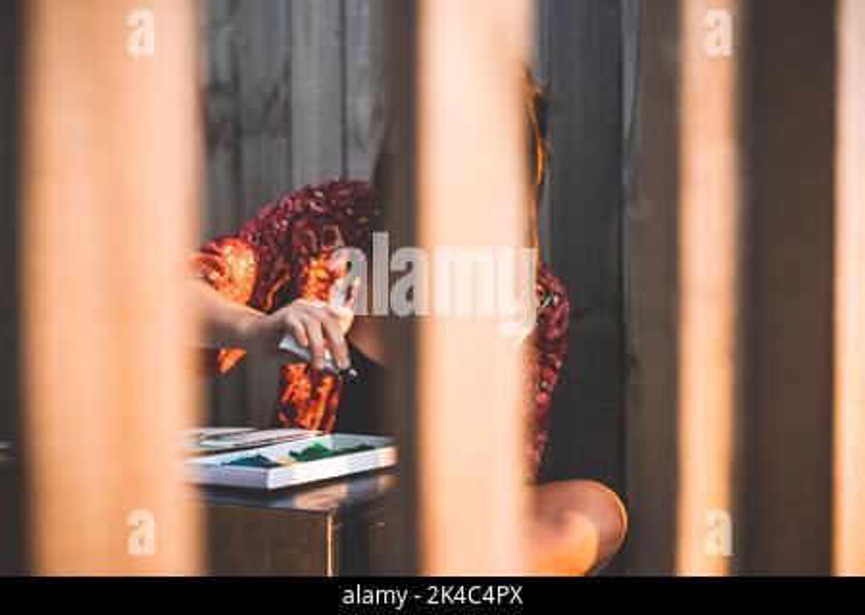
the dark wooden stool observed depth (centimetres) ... 126
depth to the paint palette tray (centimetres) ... 139
